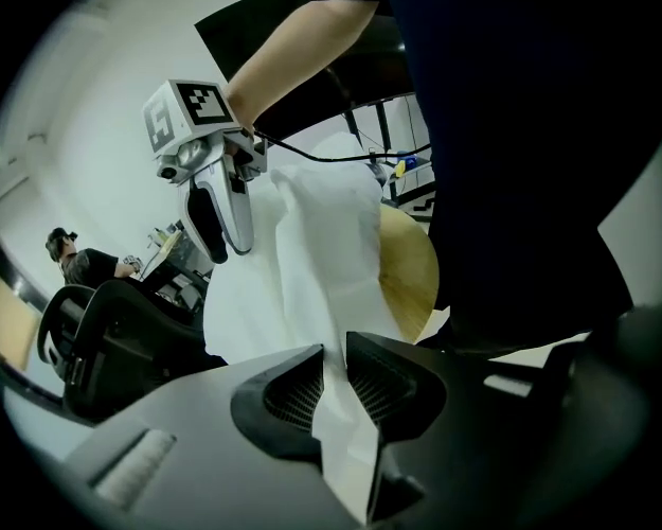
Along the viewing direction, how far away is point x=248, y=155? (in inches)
6.4 inches
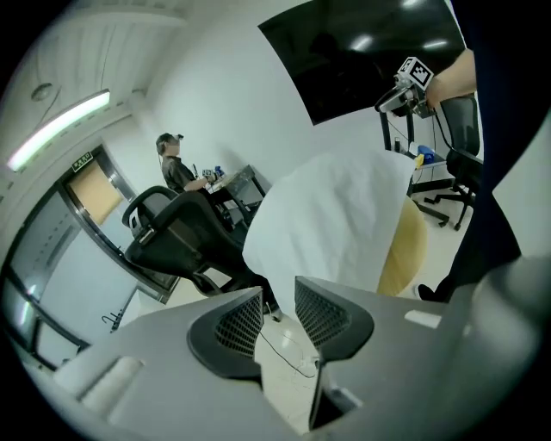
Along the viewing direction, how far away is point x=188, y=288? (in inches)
67.1 inches
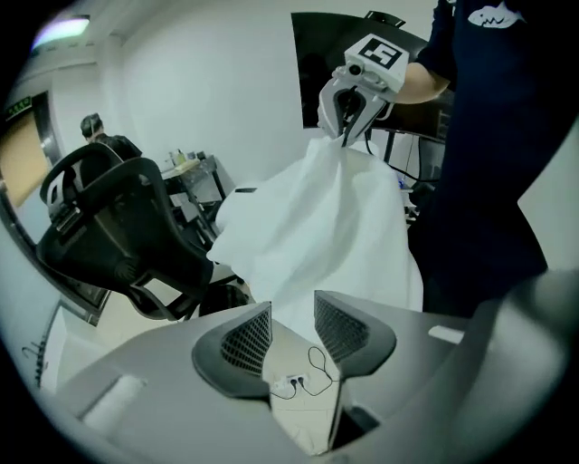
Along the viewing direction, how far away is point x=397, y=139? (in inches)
37.6 inches
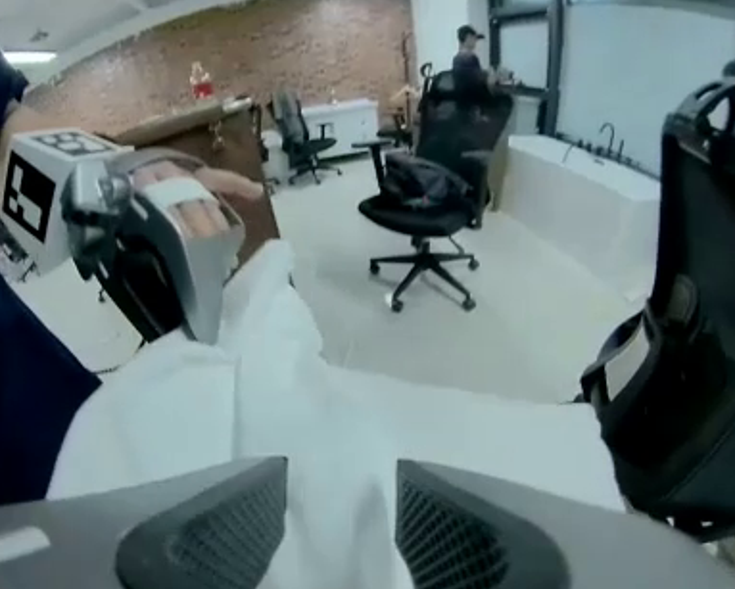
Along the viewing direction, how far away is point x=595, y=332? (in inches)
50.5 inches
